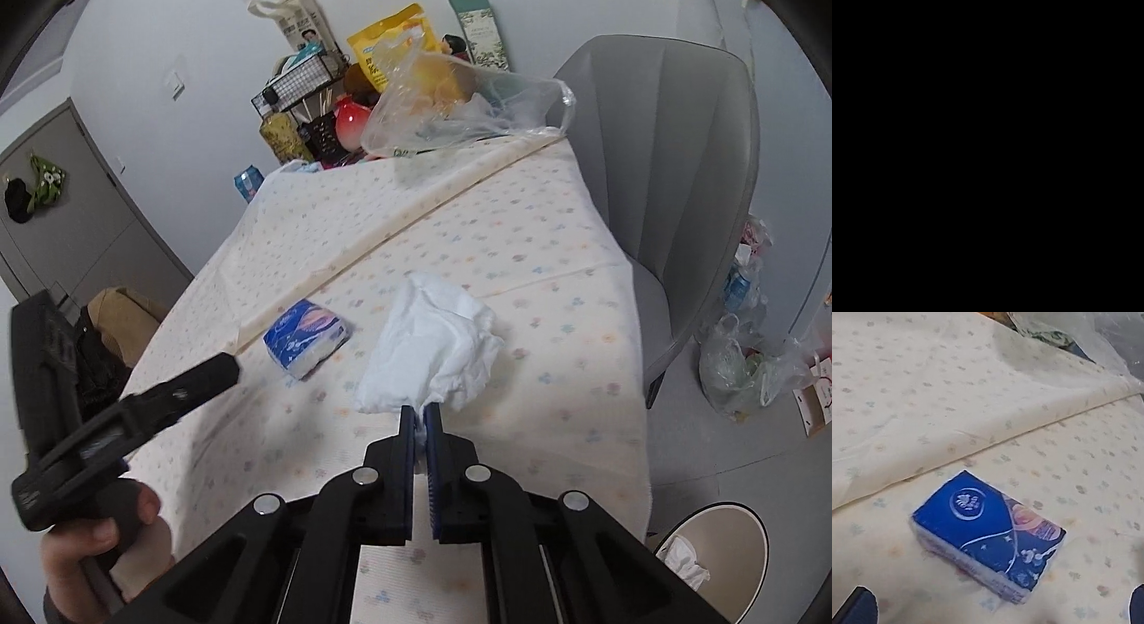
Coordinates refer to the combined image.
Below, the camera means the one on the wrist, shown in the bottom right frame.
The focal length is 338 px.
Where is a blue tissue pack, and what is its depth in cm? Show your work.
Pixel: (988, 535)
Edge pixels: (926, 499), (1044, 570)
Apparent size = sqrt((1044 - 926)**2 + (570 - 499)**2) = 138 px
True size ~ 7.1 cm
Distance = focal length * true size / apparent size = 338 * 7.1 / 138 = 17.4 cm
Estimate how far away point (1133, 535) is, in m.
0.24
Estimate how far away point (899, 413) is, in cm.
23.7
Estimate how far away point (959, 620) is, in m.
0.15
